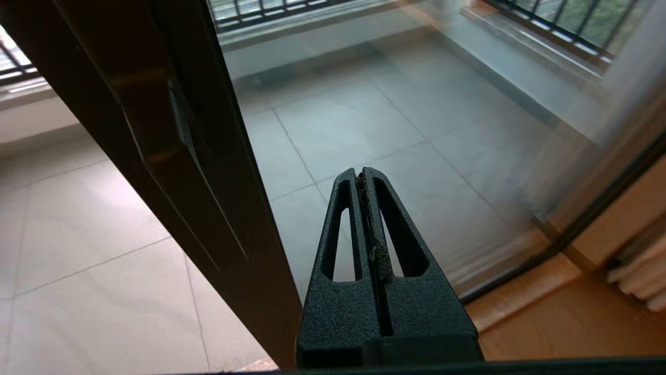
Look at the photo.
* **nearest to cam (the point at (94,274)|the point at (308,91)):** point at (94,274)
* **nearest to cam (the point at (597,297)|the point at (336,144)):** point at (597,297)
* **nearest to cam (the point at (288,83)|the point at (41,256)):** point at (41,256)
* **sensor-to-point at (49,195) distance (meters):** 1.3
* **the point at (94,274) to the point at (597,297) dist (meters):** 1.7
